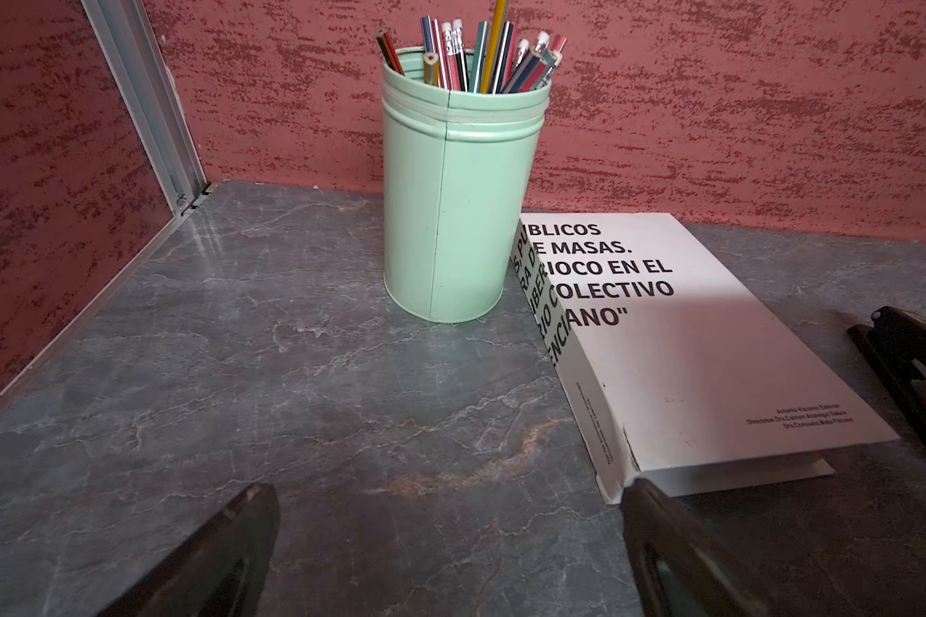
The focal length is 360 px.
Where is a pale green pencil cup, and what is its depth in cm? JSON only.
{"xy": [460, 141], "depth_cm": 19.3}
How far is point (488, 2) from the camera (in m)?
0.330
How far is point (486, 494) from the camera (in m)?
0.197
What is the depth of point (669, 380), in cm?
21.0
